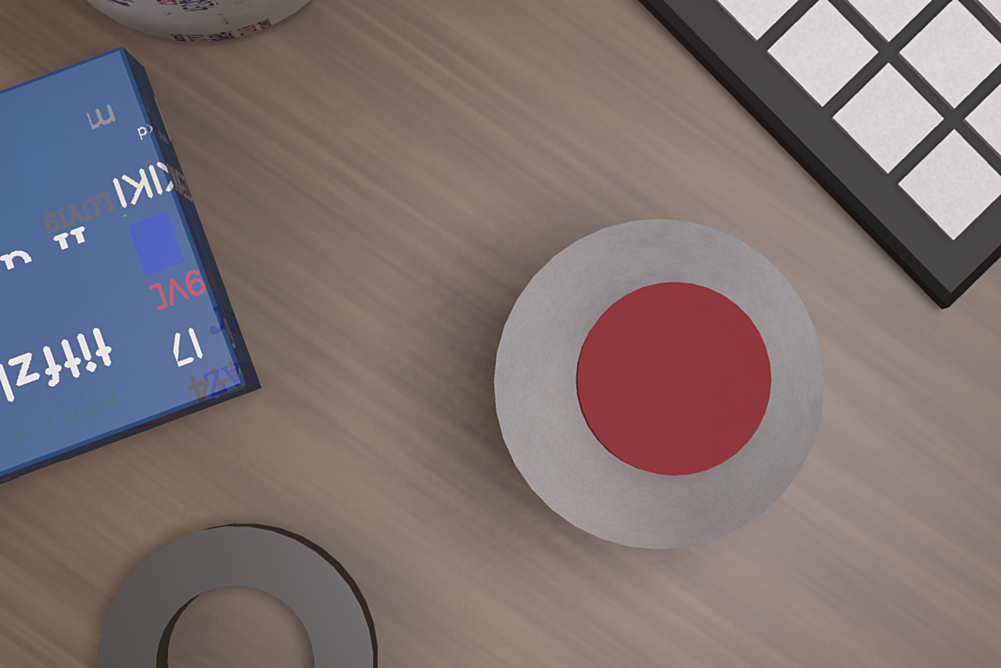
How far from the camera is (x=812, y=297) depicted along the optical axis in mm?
585

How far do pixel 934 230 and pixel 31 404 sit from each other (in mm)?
185

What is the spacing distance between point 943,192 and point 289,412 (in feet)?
0.468

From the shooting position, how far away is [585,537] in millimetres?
583

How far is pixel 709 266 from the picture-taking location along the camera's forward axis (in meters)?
0.464

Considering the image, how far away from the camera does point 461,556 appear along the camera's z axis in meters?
0.583

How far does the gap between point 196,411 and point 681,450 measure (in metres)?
0.174

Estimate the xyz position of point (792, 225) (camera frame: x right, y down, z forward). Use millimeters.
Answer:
(61, -23, 585)

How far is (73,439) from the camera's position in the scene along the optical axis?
55.0 cm

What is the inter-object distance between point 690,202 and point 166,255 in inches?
4.40

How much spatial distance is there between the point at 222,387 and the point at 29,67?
0.290 ft

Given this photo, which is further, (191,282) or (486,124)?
(486,124)

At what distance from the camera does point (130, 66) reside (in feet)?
1.817

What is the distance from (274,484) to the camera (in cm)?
58.4

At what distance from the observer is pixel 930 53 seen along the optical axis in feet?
1.868

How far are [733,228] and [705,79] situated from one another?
32mm

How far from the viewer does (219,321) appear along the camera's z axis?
0.550 metres

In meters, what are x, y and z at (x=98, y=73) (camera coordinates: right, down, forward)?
(-0.079, -0.052, 0.552)

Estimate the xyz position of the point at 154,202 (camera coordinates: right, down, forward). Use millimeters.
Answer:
(-68, -26, 551)

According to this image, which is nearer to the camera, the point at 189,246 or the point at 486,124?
the point at 189,246
